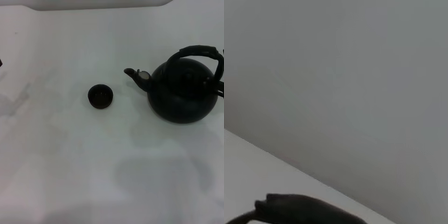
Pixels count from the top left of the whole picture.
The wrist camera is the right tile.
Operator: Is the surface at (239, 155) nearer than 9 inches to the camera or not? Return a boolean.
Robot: False
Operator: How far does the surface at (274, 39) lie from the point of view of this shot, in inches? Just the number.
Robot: 21.4
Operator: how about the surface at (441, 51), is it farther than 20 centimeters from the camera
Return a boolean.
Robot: True
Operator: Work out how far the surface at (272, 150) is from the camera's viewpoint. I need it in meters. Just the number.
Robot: 0.570
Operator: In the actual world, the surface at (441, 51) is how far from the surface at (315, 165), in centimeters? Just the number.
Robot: 16.5
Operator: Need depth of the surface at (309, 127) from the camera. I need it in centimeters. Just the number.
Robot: 54.4
